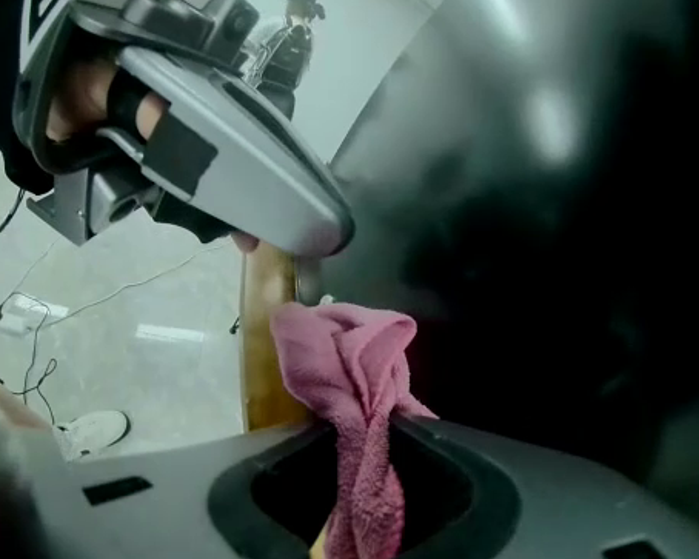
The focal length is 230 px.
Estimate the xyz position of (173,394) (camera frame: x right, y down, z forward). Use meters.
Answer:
(-0.686, 0.427, 0.715)

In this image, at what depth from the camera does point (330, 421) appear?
0.089 metres

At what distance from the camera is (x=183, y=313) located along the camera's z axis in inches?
37.90

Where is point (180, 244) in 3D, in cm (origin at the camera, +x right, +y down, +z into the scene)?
(-99.5, -22.3, 122.2)

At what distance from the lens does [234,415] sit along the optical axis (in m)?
0.783

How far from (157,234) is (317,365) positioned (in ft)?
5.182

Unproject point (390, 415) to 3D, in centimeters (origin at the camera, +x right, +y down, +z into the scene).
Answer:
(1.8, 6.1, 9.3)

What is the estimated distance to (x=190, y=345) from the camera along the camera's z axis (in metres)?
0.881

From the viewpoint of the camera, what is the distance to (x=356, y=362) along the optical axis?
0.323 ft

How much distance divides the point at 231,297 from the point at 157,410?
640 millimetres

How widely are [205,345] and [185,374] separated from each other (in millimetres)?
159

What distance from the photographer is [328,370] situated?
9.8cm

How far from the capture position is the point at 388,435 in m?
0.088

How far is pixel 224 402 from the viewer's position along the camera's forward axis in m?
0.796

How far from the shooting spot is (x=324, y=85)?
244.5 centimetres
